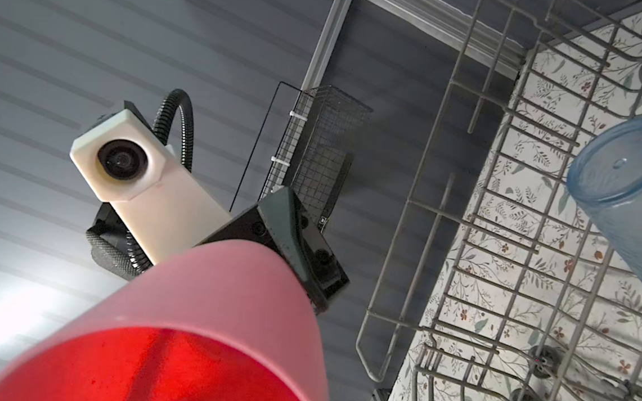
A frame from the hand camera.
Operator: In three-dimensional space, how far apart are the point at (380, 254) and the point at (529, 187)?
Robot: 32.7 cm
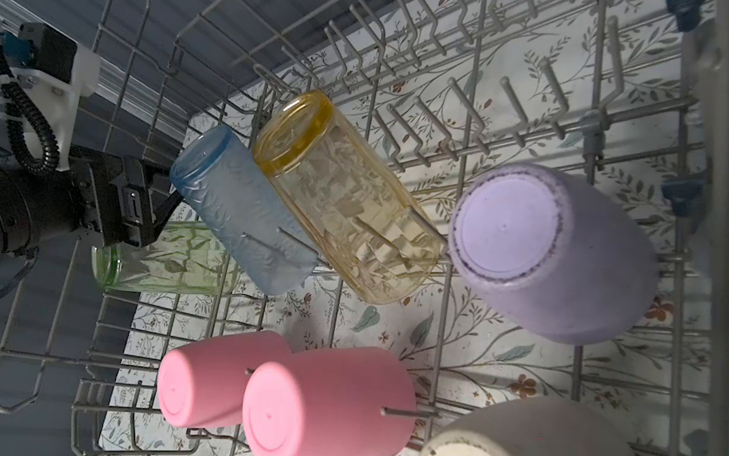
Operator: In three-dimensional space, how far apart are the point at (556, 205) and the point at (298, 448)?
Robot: 17.2 cm
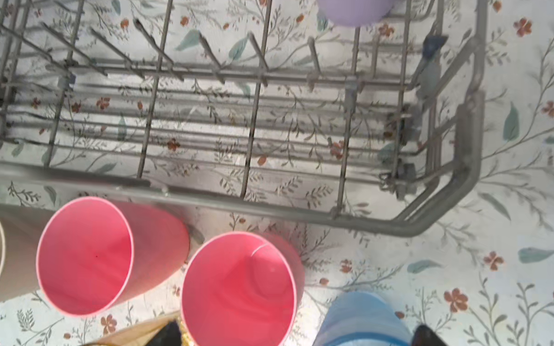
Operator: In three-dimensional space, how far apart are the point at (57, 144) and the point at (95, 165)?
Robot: 5.3 cm
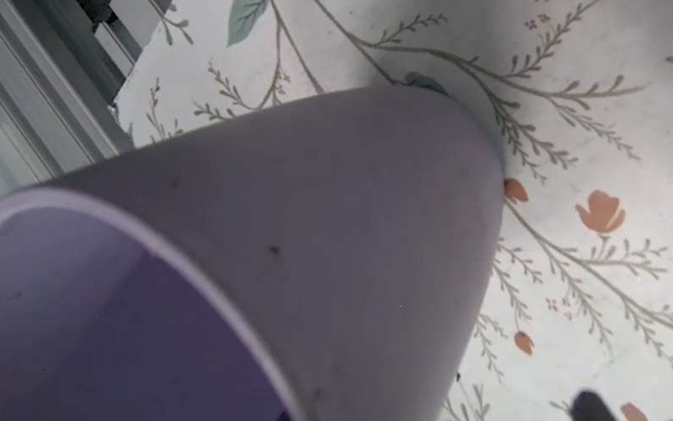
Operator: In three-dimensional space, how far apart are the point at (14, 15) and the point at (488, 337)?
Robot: 24.3 cm
